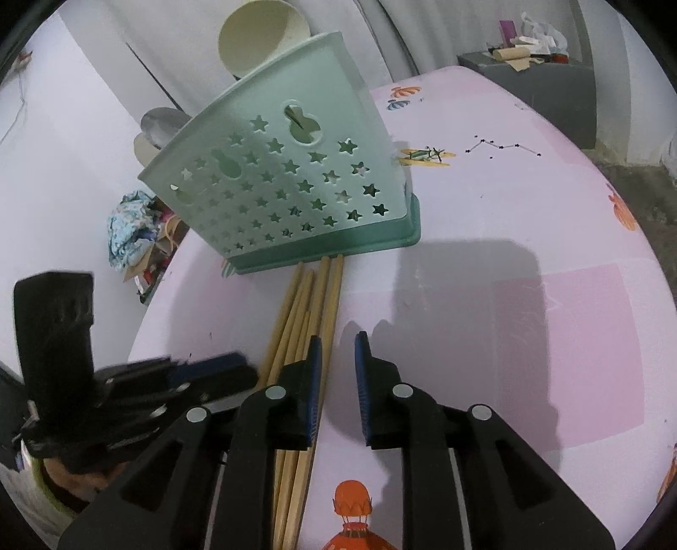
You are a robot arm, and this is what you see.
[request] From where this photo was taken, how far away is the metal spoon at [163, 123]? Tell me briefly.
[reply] About 0.134 m from the camera.
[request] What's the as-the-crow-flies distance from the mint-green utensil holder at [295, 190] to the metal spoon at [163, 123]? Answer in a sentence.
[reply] I get 0.119 m.
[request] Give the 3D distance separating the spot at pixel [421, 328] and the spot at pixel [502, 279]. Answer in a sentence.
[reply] My estimate is 0.057 m.
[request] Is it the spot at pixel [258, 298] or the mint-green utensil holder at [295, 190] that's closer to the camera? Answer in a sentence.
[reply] The mint-green utensil holder at [295, 190] is in front.
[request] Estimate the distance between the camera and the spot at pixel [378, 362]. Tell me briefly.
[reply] Depth: 0.098 m.
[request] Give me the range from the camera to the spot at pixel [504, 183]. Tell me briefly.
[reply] Estimated at 0.165 m.
